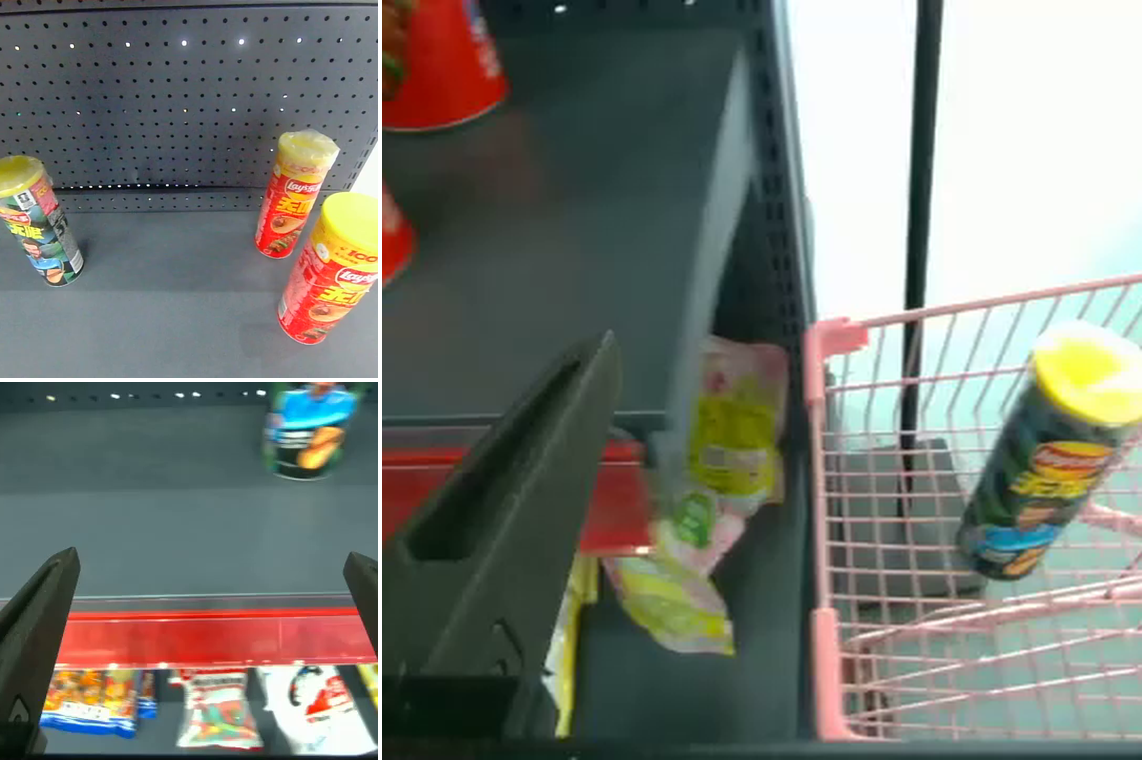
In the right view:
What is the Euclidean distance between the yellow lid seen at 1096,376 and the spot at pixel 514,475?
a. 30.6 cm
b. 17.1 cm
a
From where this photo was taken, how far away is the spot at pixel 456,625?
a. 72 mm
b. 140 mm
a
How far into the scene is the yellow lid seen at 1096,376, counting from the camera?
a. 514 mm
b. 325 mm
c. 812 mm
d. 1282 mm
b
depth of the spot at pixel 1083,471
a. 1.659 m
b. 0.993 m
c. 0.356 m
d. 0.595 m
c
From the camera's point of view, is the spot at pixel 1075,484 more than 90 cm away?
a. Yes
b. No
b
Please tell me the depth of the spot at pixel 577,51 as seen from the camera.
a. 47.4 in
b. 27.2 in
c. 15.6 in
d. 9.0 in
c
